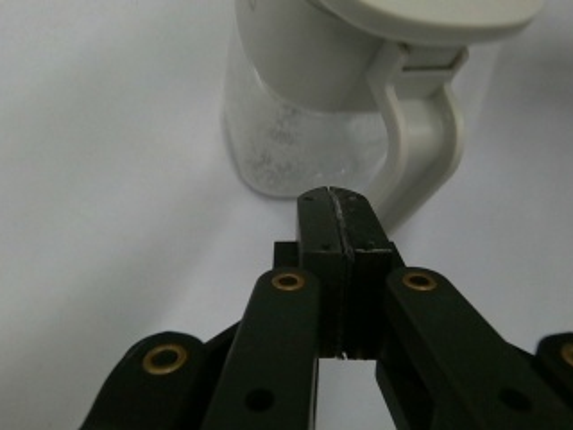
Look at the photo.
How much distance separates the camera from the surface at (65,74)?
191 mm.
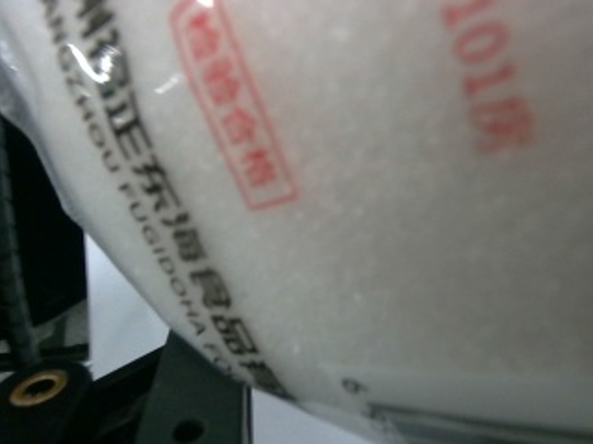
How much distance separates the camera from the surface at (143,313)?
257 mm.
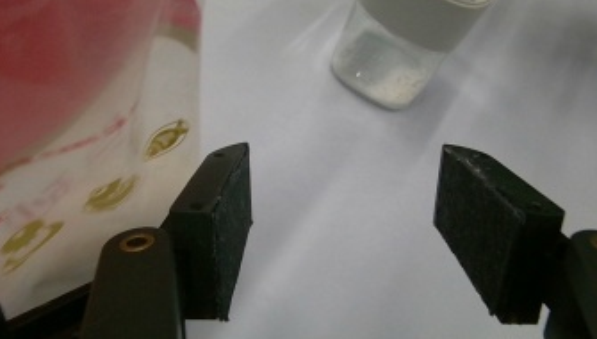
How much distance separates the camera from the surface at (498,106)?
318 mm.
